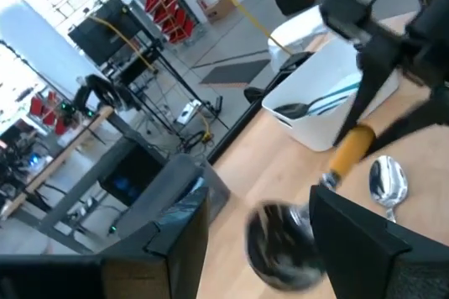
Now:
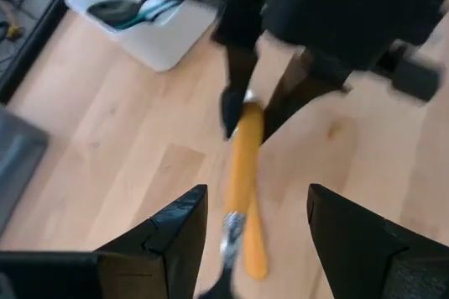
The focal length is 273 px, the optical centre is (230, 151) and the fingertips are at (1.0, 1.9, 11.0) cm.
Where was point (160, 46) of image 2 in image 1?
[320, 131]
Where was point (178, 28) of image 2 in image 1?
[336, 119]
